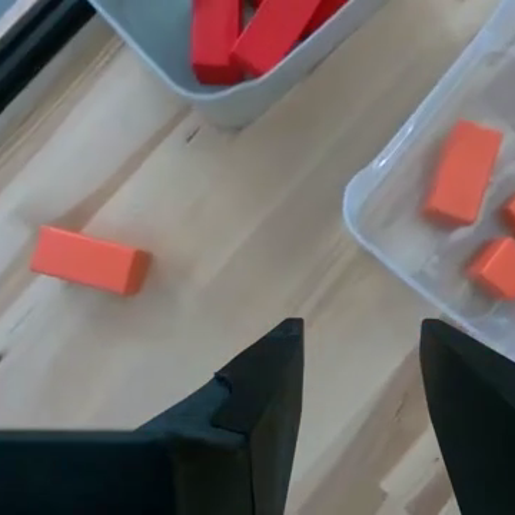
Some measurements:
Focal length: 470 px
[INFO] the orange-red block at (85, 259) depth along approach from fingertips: 6.7 inches
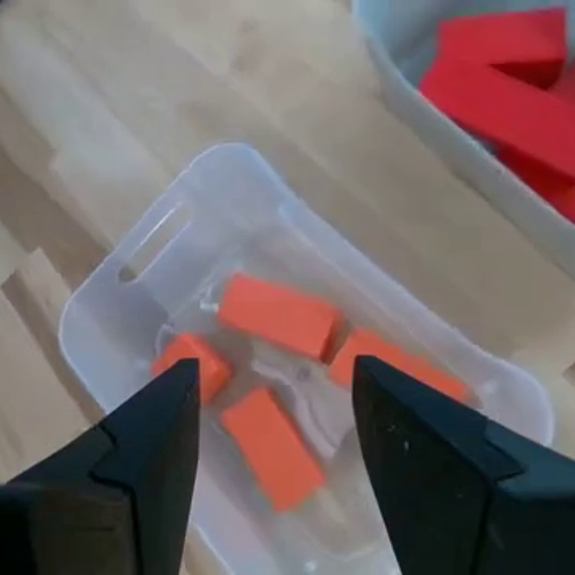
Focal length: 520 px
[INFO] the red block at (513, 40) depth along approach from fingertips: 8.0 inches
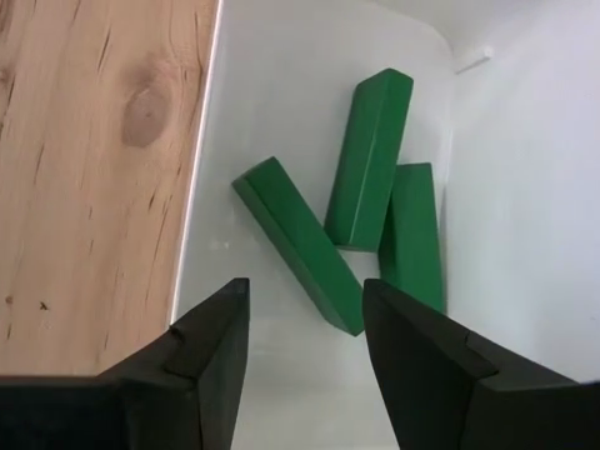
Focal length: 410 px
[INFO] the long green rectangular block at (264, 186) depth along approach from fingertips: 2.1 inches
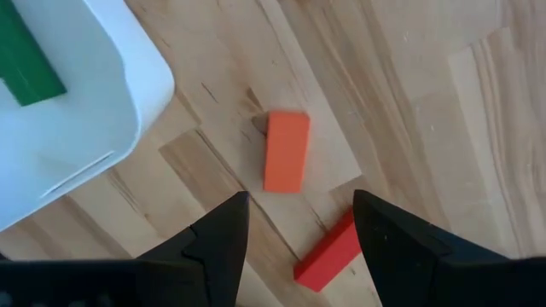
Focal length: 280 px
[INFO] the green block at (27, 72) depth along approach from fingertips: 3.2 inches
